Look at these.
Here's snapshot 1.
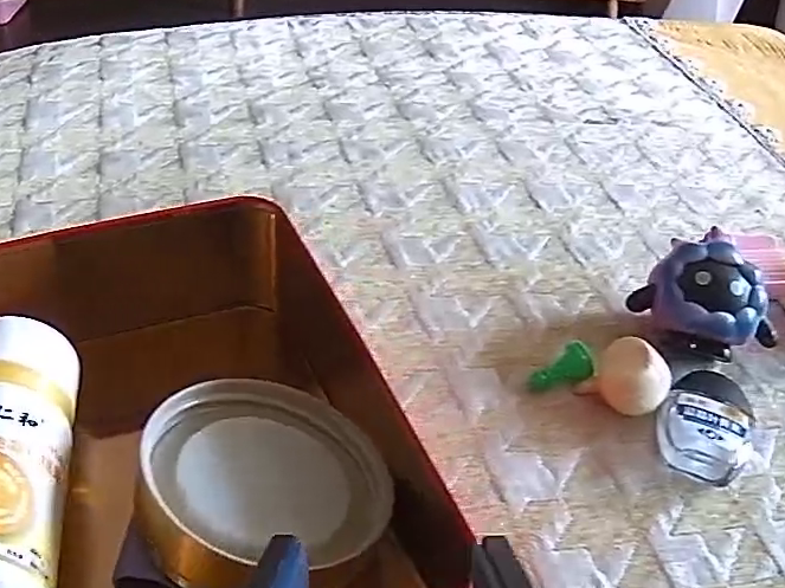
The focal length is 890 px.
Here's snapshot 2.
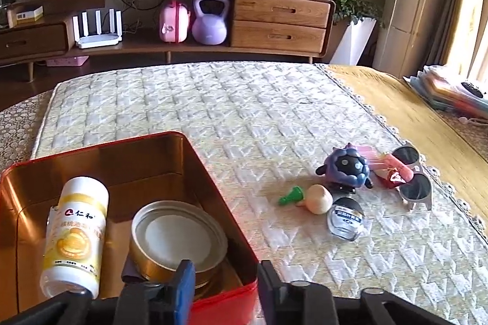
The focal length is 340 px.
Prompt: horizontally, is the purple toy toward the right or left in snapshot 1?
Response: right

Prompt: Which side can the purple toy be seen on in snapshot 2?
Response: right

